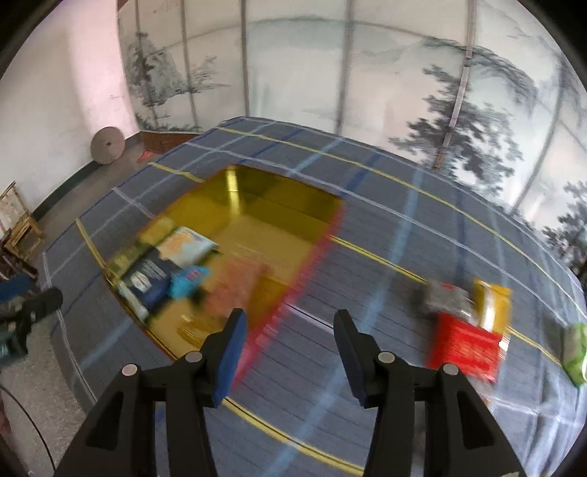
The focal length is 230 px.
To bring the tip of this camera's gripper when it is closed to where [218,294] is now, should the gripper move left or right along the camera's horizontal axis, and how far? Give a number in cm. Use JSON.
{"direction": "left", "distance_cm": 6.0}

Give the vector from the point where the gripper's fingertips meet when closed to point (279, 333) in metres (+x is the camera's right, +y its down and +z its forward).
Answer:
(-0.010, 0.037, 0.071)

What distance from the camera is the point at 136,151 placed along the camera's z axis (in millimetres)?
2019

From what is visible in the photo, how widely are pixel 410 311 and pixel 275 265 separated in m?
0.16

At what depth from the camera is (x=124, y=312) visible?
7.88 inches

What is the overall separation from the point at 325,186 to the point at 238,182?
14.0cm

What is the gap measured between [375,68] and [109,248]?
3.374 ft

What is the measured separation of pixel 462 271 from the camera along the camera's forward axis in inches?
9.76

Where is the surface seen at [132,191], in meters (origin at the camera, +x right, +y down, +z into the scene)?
(-0.303, -0.121, 0.350)

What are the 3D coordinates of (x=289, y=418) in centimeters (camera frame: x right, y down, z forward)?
(0.0, 13.5, 15.0)

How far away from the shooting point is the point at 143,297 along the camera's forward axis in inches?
7.69

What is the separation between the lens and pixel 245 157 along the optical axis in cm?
41.8

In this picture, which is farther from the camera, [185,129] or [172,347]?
[185,129]

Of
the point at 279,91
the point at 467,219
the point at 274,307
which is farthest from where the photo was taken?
the point at 279,91

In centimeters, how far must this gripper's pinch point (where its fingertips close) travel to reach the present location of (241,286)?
6.9

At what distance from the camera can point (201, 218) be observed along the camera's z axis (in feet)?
0.97

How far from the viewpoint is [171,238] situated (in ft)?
0.81

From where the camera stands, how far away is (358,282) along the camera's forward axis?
23.8 cm

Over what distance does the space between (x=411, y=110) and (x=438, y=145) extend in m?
0.18

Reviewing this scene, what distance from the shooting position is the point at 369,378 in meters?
0.07

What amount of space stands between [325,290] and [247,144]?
0.39 meters

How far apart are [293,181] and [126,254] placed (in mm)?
220

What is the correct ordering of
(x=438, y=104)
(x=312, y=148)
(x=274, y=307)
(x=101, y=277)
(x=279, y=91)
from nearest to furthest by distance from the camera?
(x=274, y=307)
(x=101, y=277)
(x=312, y=148)
(x=438, y=104)
(x=279, y=91)

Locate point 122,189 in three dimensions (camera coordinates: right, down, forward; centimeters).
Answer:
(-34.3, -13.2, 35.9)

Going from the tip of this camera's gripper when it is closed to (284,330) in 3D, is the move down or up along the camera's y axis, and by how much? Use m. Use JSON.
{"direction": "down", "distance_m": 0.035}
